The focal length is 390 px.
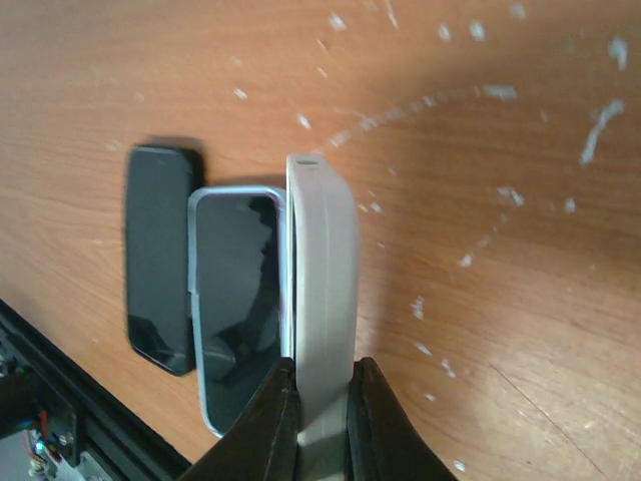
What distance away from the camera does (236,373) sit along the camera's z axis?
22.5cm

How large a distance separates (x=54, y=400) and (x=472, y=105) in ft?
1.511

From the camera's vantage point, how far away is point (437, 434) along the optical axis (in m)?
0.167

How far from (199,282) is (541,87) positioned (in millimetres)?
195

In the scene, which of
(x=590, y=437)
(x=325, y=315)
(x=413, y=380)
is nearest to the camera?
(x=325, y=315)

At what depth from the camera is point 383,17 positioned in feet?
0.537

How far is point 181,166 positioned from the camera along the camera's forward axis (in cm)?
23.4

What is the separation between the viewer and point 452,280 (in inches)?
6.19

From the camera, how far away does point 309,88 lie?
189 millimetres

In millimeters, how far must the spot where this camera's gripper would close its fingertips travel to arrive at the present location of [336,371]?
17

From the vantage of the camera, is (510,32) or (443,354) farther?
(443,354)

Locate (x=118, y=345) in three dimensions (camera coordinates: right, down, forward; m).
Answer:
(-0.170, 0.090, 0.328)

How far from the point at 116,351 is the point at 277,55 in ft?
0.907

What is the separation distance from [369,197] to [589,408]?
0.113m

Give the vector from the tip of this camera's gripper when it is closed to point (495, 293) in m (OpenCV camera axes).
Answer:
(0.065, -0.012, 0.052)

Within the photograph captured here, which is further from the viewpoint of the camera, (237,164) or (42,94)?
(42,94)

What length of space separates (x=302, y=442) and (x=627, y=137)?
130mm

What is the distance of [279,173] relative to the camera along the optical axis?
0.672ft

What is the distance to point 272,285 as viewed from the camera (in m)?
0.199

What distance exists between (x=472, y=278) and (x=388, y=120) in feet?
0.242

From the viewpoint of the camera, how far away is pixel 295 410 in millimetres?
74

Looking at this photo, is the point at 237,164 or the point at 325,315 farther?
the point at 237,164

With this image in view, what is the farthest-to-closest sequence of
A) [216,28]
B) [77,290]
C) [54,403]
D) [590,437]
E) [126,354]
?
1. [54,403]
2. [77,290]
3. [126,354]
4. [216,28]
5. [590,437]

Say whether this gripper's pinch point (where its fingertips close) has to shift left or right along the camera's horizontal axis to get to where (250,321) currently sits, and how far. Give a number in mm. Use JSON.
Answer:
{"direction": "left", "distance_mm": 39}

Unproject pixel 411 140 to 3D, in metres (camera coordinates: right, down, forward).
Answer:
(0.038, -0.040, 0.162)

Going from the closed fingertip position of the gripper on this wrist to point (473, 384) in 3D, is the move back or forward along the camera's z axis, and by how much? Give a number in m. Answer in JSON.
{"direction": "forward", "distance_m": 0.060}

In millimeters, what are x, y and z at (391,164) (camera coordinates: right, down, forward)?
(30, -32, 168)
